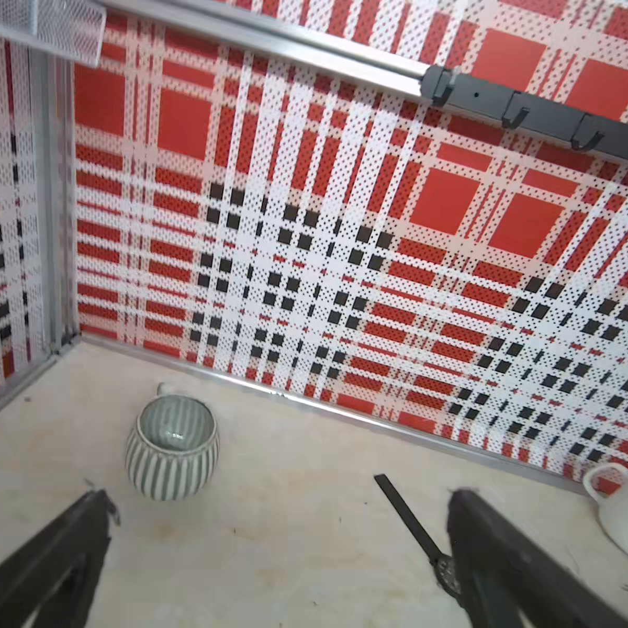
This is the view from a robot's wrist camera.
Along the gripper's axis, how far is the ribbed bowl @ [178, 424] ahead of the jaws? 25.9 cm
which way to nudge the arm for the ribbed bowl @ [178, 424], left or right Left
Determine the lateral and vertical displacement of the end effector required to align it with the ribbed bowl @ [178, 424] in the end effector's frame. Left by 11.7 cm, down by 21.8 cm
